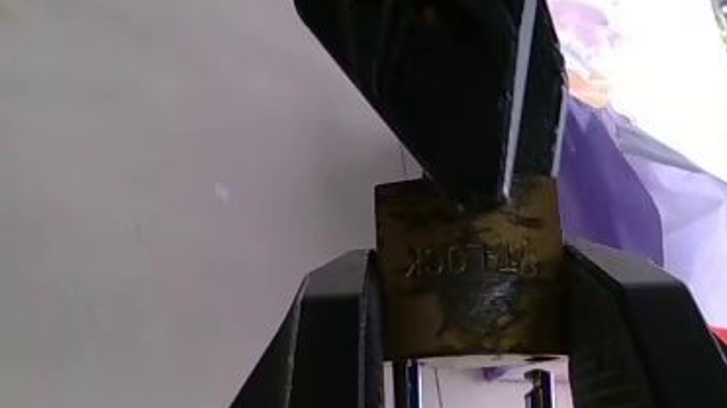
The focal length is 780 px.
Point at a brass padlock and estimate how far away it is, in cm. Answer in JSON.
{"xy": [471, 279], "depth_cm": 9.4}
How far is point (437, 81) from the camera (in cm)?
9.1
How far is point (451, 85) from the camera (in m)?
0.09
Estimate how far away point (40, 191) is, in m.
0.21
